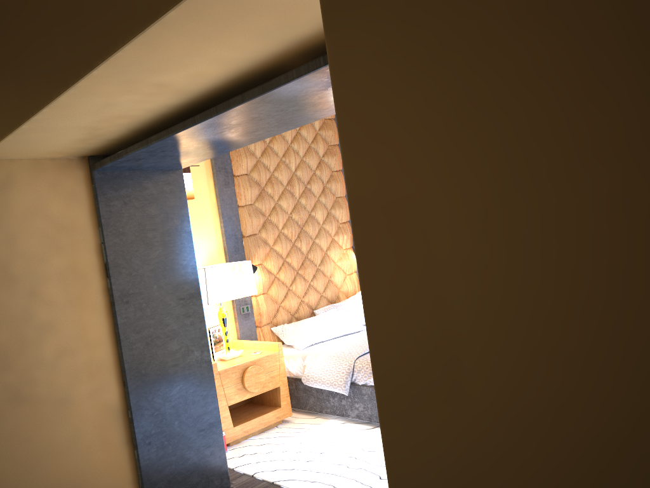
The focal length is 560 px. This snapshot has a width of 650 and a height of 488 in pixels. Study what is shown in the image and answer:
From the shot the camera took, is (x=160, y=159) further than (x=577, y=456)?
Yes

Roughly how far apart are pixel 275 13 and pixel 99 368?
2.40m

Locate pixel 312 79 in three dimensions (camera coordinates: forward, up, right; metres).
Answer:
(1.99, 0.62, -0.04)

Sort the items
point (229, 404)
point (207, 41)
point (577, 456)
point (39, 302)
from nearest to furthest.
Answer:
point (577, 456) < point (207, 41) < point (39, 302) < point (229, 404)

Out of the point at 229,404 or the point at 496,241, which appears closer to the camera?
the point at 496,241

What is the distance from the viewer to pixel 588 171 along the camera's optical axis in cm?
79

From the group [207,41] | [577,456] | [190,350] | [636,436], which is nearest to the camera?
[636,436]

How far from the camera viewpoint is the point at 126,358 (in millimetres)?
3292

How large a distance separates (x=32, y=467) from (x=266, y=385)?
2018mm

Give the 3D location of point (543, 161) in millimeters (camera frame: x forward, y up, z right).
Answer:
(829, 139, 322)

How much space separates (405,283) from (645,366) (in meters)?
0.41

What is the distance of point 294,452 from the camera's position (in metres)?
4.14

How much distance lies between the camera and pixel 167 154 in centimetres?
305

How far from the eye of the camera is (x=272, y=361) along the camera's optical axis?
4.73 metres

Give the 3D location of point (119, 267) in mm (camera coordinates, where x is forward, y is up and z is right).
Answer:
(3299, -70, -1208)

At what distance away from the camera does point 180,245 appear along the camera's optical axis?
3.59m

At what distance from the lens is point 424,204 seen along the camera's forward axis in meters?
0.99

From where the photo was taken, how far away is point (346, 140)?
110 centimetres

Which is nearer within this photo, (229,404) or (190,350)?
(190,350)

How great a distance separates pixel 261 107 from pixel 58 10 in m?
0.79

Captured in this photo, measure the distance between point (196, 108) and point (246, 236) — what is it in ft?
9.67

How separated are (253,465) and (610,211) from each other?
3.69 meters

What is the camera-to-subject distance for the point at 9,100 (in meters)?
2.44
